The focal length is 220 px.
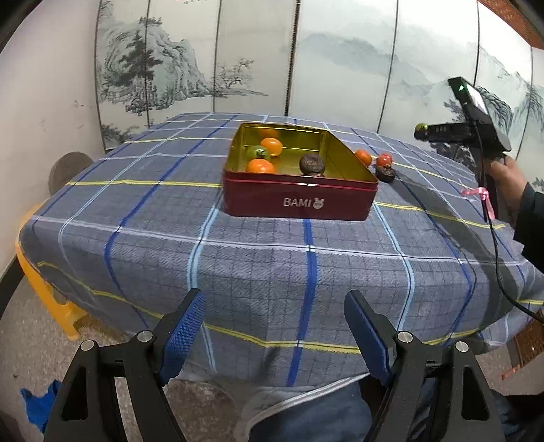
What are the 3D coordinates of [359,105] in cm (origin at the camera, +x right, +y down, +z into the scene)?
(44.9, -60.2, 95.8)

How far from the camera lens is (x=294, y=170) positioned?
349mm

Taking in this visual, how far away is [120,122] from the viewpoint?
125.9 cm

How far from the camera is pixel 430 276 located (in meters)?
0.184

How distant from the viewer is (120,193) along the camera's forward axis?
10.42 inches

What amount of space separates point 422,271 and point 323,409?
21.3 centimetres

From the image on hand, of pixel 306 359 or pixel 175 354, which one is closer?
pixel 175 354

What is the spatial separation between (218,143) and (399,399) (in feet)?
1.591

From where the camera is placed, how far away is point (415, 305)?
0.595 ft

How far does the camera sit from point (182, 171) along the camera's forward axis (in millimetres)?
323

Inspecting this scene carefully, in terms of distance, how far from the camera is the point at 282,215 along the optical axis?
0.240 meters

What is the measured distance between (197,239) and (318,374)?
0.691ft

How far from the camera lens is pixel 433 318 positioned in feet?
0.604

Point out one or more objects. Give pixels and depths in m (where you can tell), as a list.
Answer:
- dark red tin (298, 200): 0.230 m
- orange fruit (363, 156)
- yellow stool (47, 294)
- painted folding screen (309, 63): 0.856 m

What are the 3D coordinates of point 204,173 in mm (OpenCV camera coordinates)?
(-104, -75, 323)

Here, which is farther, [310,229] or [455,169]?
[455,169]

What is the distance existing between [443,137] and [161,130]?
0.675 meters

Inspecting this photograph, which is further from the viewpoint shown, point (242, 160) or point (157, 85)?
point (157, 85)
